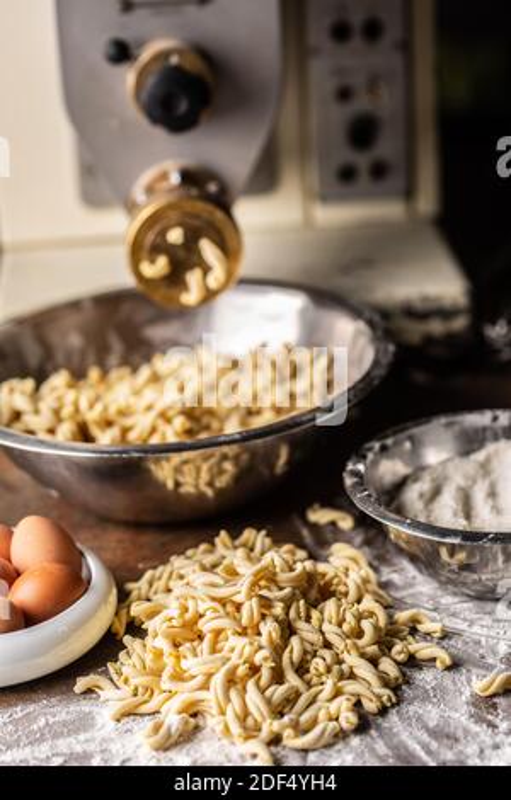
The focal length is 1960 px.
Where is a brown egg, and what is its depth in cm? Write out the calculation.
Position in the image: (46, 591)
Endpoints: (14, 603), (80, 577)
Size in the image = √((80 − 14)² + (603 − 577)²) = 71 px
Actual size ≈ 5.2 cm
Depth = focal length × actual size ÷ size in the image = 1960 × 5.2 ÷ 71 = 143.5 cm
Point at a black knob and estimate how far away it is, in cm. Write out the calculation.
Position in the image: (174, 97)
Endpoints: (140, 97), (210, 97)
Size in the image = 210 − 140 = 70 px
Actual size ≈ 5.9 cm
Depth = focal length × actual size ÷ size in the image = 1960 × 5.9 ÷ 70 = 165.2 cm
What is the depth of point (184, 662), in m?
1.41
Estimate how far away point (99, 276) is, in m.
1.93
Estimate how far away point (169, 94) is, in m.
1.64
